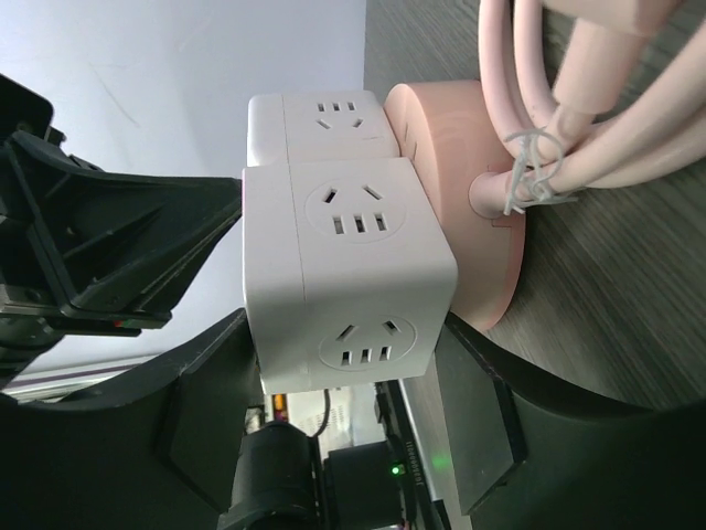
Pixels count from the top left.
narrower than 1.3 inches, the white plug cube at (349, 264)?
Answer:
no
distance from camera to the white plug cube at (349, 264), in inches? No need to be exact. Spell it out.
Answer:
five inches
